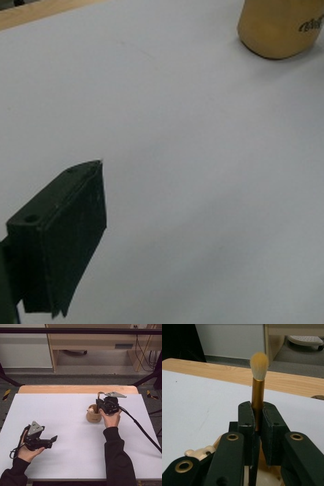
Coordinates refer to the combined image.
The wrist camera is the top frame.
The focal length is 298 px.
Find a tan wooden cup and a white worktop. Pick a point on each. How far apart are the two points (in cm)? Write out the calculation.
Tan wooden cup: at (283, 22), depth ≈ 26.1 cm
White worktop: at (171, 119), depth ≈ 24.0 cm
Gap in the image plane ≈ 13.2 cm
Depth gap = 26.1 − 24.0 = 2.1 cm
Total distance = √(gap in the image plane² + depth gap²) = √(13.2² + 2.1²) = 13.4 cm
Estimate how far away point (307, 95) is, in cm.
26.1
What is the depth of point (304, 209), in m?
0.19
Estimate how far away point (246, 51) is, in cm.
30.2
